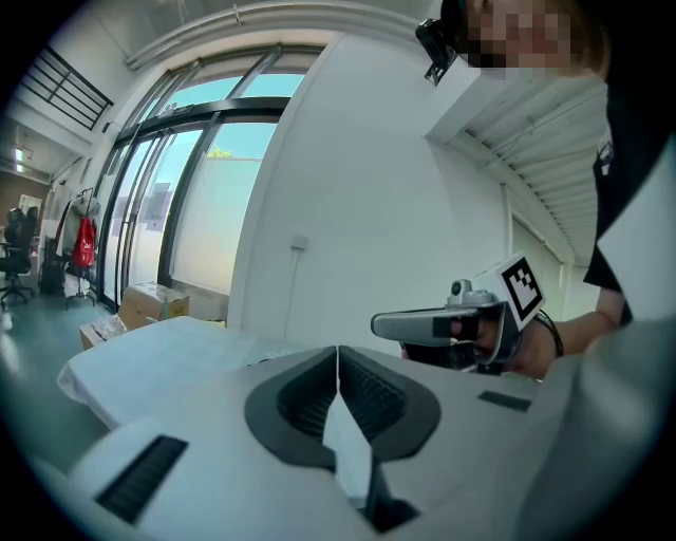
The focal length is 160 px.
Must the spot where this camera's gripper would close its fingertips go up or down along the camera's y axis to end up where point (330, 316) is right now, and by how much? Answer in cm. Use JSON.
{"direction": "down", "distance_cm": 23.9}

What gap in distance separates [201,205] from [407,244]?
5.994ft

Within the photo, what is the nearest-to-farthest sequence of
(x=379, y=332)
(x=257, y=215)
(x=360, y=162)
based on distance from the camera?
(x=379, y=332)
(x=257, y=215)
(x=360, y=162)

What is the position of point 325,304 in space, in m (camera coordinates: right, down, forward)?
(-0.076, 0.218, 0.960)

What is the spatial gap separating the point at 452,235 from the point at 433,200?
0.31m

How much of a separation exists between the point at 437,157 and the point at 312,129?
105.8 centimetres

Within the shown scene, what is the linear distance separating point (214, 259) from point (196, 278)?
0.898 ft

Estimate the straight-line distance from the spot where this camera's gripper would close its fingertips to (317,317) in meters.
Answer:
0.89

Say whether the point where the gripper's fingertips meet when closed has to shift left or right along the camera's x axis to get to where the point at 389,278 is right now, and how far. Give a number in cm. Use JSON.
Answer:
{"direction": "right", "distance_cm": 32.3}

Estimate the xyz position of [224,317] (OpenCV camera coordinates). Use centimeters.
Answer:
(-117.1, 49.7, 140.4)

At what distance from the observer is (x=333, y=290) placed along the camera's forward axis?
966mm

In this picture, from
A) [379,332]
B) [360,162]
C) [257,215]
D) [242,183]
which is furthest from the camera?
[242,183]

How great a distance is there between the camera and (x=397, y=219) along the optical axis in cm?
101.6

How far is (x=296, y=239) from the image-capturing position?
931 mm

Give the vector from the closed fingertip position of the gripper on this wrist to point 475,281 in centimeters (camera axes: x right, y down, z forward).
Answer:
(15.7, -3.9, 4.6)

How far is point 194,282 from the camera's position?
1189 millimetres

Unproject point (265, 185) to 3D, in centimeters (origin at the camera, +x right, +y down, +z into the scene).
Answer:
(-46.8, -54.3, 90.9)

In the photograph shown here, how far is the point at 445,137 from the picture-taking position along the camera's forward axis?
3.295 feet

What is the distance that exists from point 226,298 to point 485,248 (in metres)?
2.50

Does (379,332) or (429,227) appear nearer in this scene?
(379,332)

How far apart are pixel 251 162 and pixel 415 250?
5.318 feet

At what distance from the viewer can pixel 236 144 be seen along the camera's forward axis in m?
1.22

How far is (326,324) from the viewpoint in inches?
37.76

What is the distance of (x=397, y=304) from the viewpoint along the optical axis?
3.313ft

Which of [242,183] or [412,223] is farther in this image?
[242,183]

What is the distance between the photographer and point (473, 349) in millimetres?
126

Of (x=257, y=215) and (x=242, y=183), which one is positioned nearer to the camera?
(x=257, y=215)
